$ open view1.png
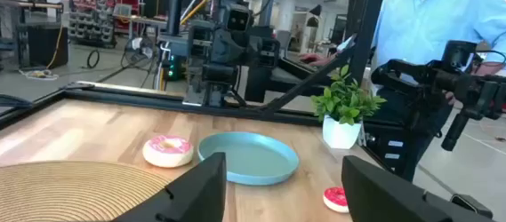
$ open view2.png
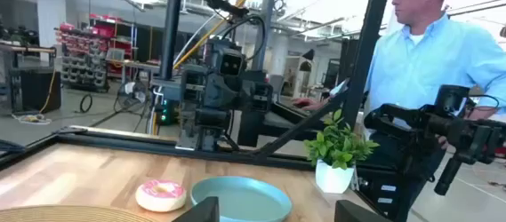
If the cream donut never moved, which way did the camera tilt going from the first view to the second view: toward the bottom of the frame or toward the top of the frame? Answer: toward the top of the frame
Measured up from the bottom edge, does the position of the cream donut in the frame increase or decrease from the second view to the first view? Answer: increase
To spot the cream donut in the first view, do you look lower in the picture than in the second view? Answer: no
